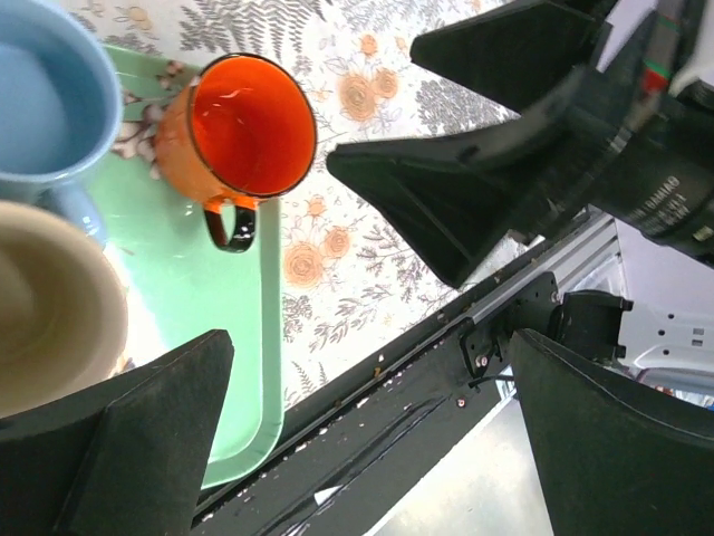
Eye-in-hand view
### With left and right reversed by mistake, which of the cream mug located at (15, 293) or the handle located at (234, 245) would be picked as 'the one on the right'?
the cream mug

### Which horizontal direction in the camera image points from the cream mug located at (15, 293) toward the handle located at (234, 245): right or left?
right

